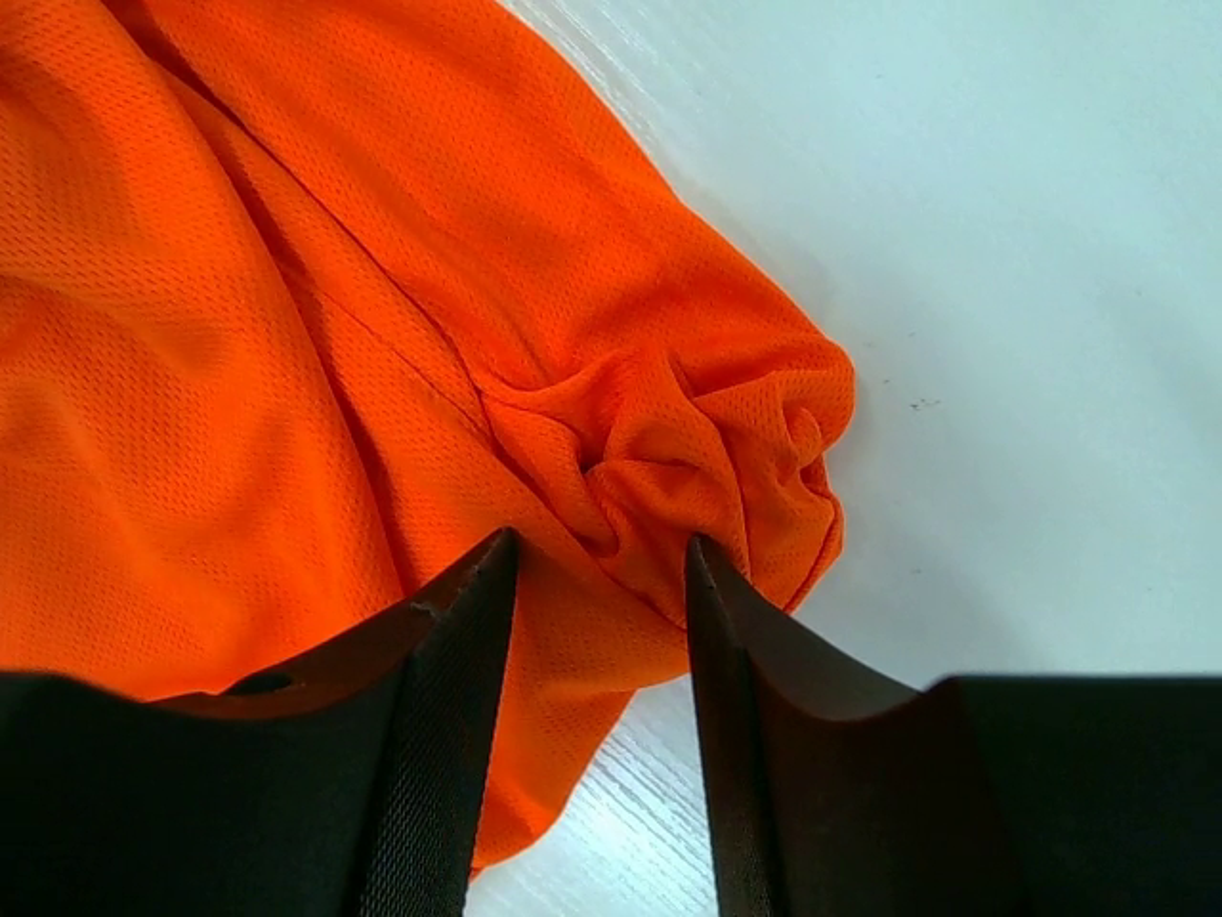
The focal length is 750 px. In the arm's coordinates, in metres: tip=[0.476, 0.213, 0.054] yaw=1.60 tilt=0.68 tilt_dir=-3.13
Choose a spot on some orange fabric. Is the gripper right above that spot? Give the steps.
Orange fabric: pixel (648, 461)
Where the gripper would land: (600, 530)
Error right in the picture ≈ 0.010 m
Error up in the picture ≈ 0.015 m
Picture right, in the arm's axes = (cos(yaw), sin(yaw)) = (cos(1.60), sin(1.60)) = (-0.029, 1.000)
Picture up, in the arm's axes = (-sin(yaw), cos(yaw)) = (-1.000, -0.029)
Move = error right × picture right + error up × picture up = 0.010 × (-0.029, 1.000) + 0.015 × (-1.000, -0.029) = (-0.015, 0.010) m
Goal = tip + move = (0.476, 0.213) + (-0.015, 0.010) = (0.461, 0.223) m
Distance to move = √((-0.015)² + 0.010²) = 0.018 m
Lined up (within 0.02 m)? 0.018 < 0.02, so yes
